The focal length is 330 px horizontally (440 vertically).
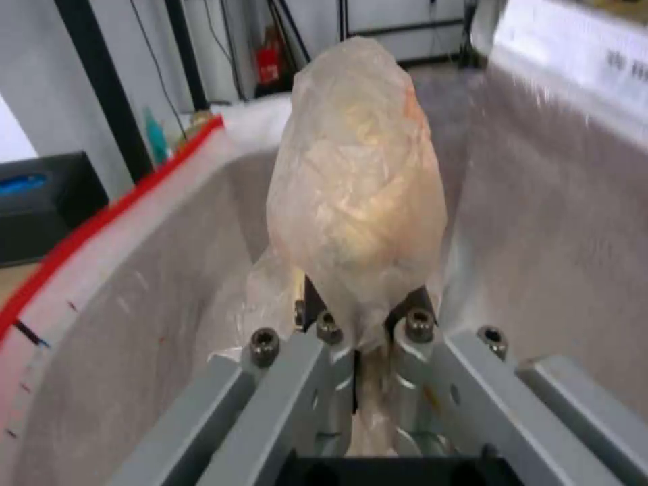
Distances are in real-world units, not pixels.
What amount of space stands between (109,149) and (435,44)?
8.884 feet

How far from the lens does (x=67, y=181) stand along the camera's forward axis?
0.594m

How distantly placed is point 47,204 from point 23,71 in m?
0.203

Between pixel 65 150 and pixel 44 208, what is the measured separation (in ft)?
0.599

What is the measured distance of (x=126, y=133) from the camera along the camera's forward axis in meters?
0.741

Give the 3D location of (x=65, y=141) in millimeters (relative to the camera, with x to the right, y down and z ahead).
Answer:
(-541, -163, 678)

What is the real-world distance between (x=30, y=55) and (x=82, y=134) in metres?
0.145

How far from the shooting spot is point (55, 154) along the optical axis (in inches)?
25.63

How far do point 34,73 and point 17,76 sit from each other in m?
0.036

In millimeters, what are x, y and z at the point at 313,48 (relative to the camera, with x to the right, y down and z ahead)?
(-90, -1240, 2742)

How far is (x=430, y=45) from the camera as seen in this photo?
278.8 centimetres

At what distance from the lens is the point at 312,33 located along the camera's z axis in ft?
8.827

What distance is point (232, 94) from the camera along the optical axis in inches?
68.42

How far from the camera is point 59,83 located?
0.666m

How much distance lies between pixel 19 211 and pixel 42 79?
21.9 centimetres

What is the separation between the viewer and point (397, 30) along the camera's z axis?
270.8cm

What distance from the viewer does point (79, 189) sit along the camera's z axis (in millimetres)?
600

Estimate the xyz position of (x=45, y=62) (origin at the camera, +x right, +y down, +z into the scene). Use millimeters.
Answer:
(-543, -268, 634)
